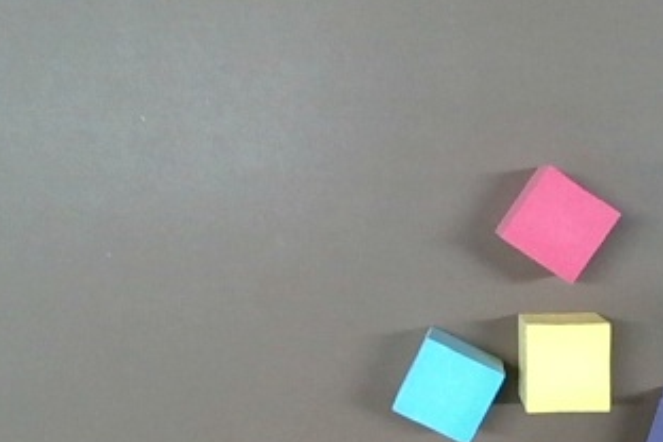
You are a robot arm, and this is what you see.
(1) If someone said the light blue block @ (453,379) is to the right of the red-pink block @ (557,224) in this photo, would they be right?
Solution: no
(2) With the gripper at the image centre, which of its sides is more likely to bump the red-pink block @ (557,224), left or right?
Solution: right
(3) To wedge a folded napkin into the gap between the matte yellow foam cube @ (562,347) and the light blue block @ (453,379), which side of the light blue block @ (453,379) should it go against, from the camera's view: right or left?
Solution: right
